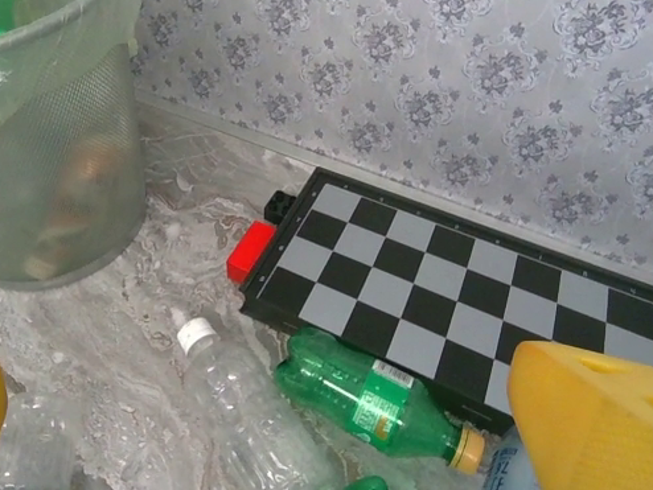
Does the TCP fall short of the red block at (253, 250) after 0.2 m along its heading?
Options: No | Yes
Yes
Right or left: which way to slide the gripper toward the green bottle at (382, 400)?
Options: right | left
right
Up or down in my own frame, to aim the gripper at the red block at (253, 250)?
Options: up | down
down
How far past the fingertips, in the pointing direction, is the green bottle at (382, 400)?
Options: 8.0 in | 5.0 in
8.0 in
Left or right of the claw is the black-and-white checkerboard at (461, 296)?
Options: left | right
right
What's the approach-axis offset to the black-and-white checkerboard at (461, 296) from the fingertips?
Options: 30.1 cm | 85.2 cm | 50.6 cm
30.1 cm
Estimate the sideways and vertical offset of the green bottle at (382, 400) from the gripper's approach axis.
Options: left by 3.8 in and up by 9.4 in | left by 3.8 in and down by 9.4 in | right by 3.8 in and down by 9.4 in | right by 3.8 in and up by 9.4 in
right by 3.8 in and down by 9.4 in
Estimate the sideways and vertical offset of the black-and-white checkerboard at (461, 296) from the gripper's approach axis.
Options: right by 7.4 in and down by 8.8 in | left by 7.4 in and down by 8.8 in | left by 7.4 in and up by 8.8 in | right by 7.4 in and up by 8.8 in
right by 7.4 in and down by 8.8 in
